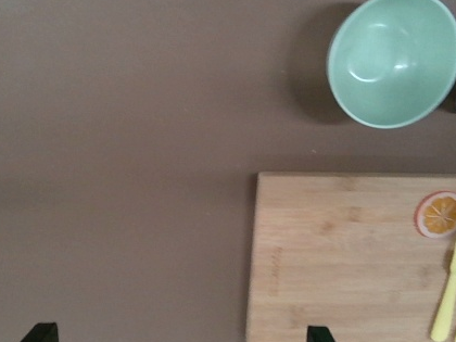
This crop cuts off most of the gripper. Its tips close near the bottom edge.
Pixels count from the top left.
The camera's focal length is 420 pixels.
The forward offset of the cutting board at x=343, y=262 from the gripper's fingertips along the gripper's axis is 12.8 inches.
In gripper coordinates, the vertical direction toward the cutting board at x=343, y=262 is down.
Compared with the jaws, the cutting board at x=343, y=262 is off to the right.
